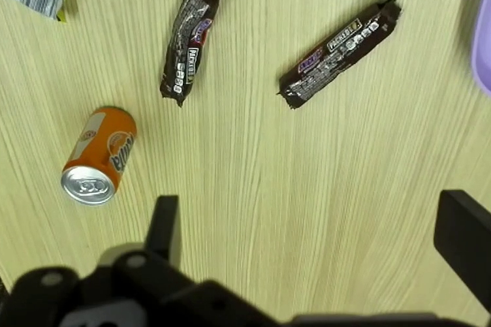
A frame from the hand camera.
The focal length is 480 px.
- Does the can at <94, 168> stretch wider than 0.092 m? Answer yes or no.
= no
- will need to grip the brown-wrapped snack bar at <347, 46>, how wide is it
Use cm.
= 3.5
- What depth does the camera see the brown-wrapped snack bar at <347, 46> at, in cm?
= 44.4
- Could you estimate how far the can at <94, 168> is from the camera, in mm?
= 460
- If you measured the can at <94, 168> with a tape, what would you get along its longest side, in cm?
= 11.3
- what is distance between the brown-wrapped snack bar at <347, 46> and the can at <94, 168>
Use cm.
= 26.6
